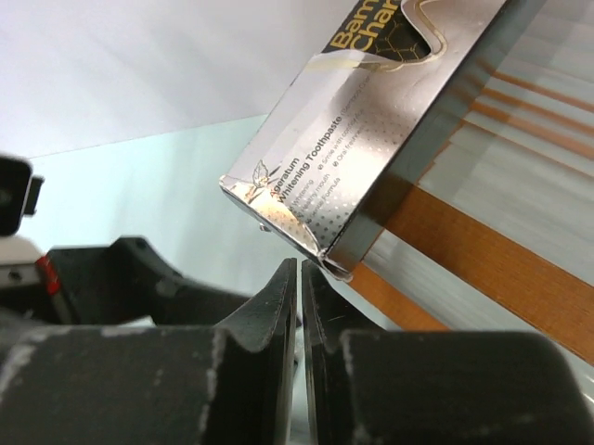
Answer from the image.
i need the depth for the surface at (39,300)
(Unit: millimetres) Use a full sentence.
The distance from the camera to the surface at (39,300) is 176 mm.

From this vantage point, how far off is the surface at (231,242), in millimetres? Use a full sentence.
Measured from the camera, the surface at (231,242) is 350 mm away.

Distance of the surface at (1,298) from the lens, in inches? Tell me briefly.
The depth of the surface at (1,298) is 6.3 in.

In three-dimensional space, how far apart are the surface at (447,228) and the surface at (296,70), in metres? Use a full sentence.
The distance separating the surface at (447,228) and the surface at (296,70) is roughly 0.179 m.

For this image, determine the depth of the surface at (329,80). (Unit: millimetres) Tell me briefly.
The surface at (329,80) is at a depth of 156 mm.

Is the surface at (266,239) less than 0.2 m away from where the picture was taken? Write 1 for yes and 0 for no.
0

